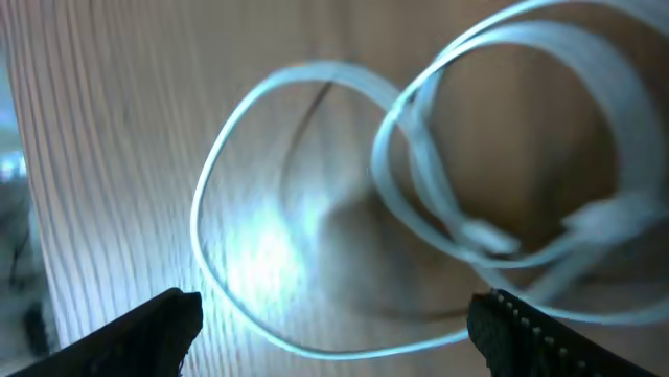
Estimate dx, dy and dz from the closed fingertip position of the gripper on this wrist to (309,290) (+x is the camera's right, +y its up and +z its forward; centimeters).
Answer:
(-1.2, -1.3, 6.2)

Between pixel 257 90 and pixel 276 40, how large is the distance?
2.4 cm

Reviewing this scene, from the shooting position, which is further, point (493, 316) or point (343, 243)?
point (343, 243)

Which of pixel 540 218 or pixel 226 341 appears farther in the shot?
pixel 226 341

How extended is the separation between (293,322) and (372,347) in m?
0.039

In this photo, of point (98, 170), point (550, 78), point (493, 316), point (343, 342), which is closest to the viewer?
point (493, 316)

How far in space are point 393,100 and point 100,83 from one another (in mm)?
153

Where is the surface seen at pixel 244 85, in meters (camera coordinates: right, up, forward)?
(-0.044, 0.048, 0.158)

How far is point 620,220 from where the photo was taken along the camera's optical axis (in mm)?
128

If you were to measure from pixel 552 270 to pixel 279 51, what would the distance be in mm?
148

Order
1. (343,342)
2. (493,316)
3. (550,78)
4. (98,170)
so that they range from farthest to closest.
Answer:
(98,170) → (343,342) → (550,78) → (493,316)

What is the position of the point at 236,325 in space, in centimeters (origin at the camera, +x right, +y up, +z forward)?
(-5.0, -6.7, 16.8)

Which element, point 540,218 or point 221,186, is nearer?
point 540,218

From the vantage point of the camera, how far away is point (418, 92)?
0.462 ft

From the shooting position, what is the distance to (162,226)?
0.570 ft

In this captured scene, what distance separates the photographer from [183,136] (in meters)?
0.167

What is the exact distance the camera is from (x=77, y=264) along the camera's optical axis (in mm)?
188

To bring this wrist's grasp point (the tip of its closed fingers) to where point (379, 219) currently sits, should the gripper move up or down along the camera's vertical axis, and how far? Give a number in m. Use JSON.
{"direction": "up", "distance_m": 0.020}

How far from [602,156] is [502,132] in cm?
3.7

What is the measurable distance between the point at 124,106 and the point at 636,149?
0.748 ft

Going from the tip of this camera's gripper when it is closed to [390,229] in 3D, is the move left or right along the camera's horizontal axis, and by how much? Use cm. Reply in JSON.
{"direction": "right", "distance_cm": 2.4}

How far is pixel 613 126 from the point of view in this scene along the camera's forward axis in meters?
0.126

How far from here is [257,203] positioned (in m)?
0.161

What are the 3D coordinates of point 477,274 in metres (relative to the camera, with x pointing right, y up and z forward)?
(0.058, -0.036, 0.141)

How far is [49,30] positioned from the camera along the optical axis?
0.182 m

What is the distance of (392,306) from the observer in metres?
0.149

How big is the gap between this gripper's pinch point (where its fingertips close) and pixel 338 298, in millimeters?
62
